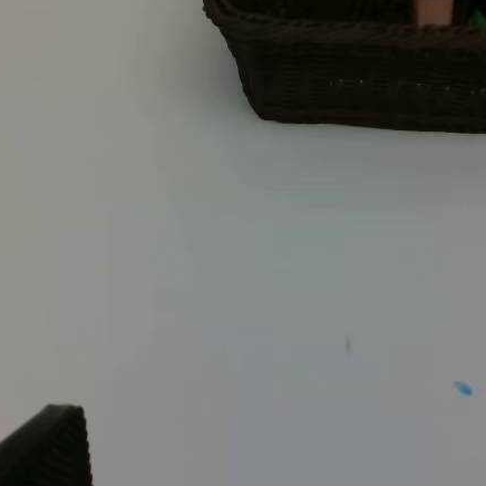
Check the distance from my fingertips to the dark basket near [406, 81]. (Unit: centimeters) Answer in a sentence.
The fingertips are 40.1 centimeters from the dark basket near [406, 81].

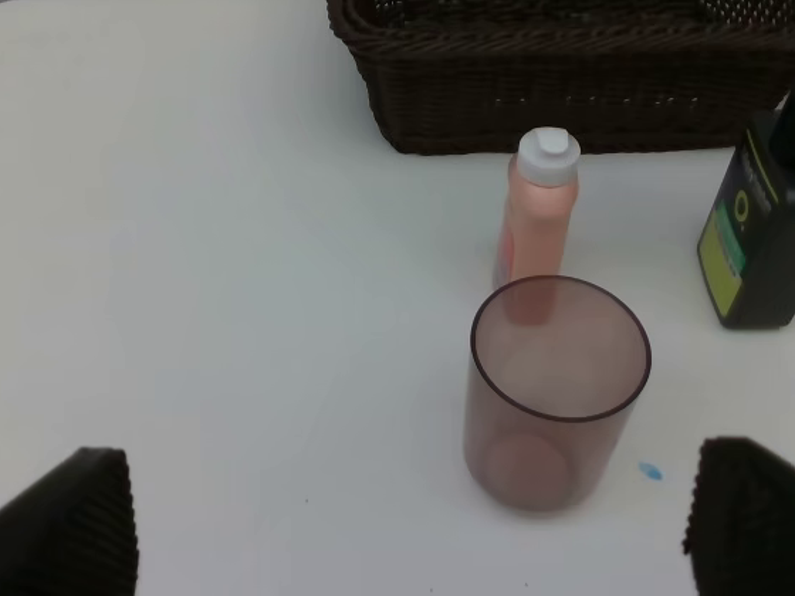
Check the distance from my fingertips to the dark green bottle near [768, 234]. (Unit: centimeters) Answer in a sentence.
The fingertips are 33.1 centimeters from the dark green bottle near [768, 234].

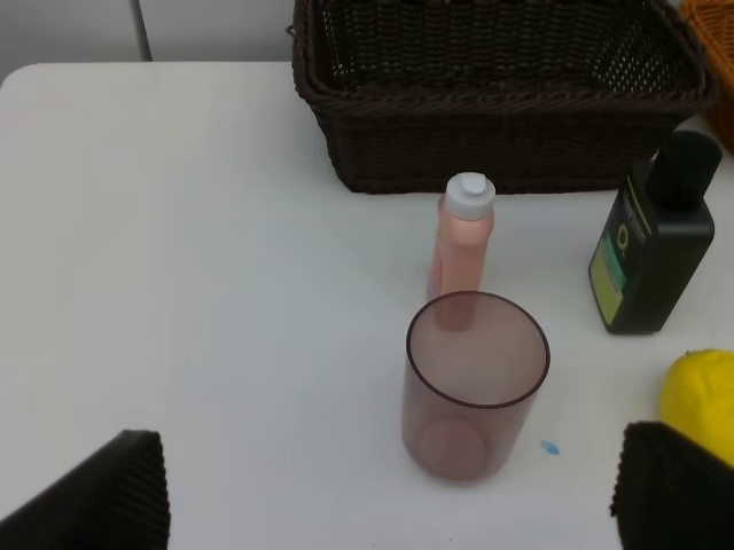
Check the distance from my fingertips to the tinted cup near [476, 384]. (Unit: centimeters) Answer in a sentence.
The fingertips are 25.6 centimeters from the tinted cup near [476, 384].

